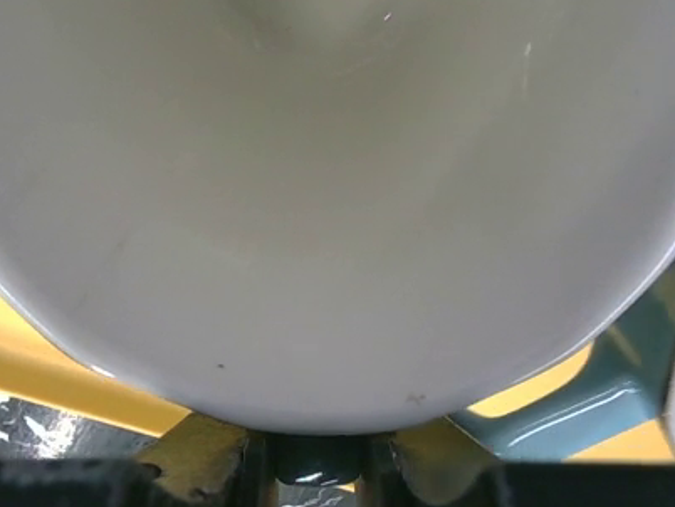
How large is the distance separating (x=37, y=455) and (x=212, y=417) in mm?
207

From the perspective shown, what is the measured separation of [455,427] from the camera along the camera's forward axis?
3.63 inches

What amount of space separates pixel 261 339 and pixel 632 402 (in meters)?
0.063

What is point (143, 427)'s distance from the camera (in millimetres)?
231

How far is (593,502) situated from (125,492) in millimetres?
26

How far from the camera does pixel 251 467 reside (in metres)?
0.077

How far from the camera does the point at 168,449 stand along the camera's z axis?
8.2cm

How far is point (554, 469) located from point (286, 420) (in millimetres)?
57

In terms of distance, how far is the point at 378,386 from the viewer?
8.8cm

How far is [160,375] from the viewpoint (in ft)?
0.270

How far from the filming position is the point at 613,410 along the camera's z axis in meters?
0.111

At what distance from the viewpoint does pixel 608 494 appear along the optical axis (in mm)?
33

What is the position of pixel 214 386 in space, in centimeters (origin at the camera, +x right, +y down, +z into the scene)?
(-1.6, 1.7, 8.4)

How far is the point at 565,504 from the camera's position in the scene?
0.107 feet

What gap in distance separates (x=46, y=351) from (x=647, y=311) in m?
0.193

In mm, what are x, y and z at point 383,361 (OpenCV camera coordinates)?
(6, 15, 89)

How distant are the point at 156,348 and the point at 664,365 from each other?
72mm

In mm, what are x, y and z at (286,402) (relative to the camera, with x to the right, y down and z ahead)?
(-7, 20, 86)
